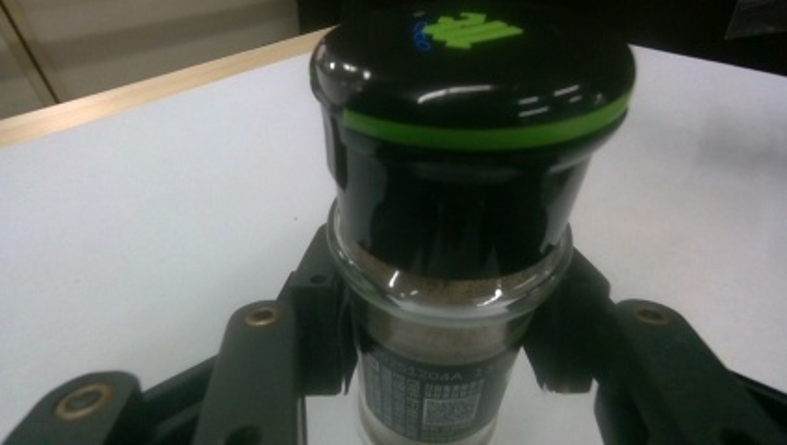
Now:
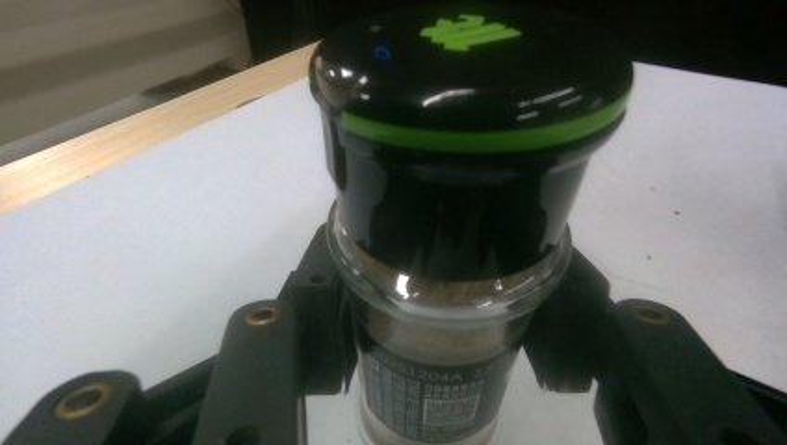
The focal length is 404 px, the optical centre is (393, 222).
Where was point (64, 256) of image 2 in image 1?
[212, 117]
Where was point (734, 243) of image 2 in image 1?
[650, 147]
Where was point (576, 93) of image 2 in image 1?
on the gripper
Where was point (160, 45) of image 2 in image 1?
[223, 23]
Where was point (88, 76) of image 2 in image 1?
[161, 46]
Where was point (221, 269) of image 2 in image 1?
[310, 130]
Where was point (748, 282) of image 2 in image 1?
[649, 165]
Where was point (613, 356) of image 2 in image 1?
on the gripper
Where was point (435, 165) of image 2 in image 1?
on the gripper
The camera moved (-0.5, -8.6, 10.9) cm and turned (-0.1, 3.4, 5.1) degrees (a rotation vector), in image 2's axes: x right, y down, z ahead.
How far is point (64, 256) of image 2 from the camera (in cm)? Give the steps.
In image 1: (212, 117)
Lens distortion: small
Without the rotation = (212, 117) rotated by (0.1, -3.4, -5.1) degrees = (173, 131)
Disparity in y = 131 - 256 = -125 px
Pixels from centre = 131 - 222 = -91 px
Depth = (focal length × move down - pixels from centre × move ahead) / disparity = (404 × (-8.6) - (-91) × 10.9) / (-125) = (-3474.4 - (-991.9)) / (-125) = -2482.5 / (-125) = 19.9 cm
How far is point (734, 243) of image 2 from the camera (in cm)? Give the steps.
In image 1: (650, 147)
Lens distortion: small
Without the rotation = (650, 147) rotated by (0.1, -3.4, -5.1) degrees = (610, 128)
Disparity in x = 610 - 734 = -124 px
Pixels from centre = 610 - 393 = 217 px
Depth = (focal length × move right - pixels from centre × move ahead) / disparity = (404 × (-0.5) - 217 × 10.9) / (-124) = (-202 - 2365.3) / (-124) = -2567.3 / (-124) = 20.7 cm
